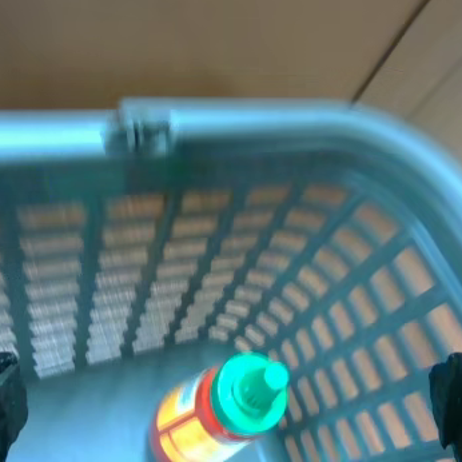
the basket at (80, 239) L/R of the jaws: left
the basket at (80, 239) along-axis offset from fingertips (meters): 0.113
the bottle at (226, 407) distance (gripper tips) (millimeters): 138
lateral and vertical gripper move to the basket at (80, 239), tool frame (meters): 0.074 to the left; 0.027 down
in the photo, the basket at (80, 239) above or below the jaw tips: above
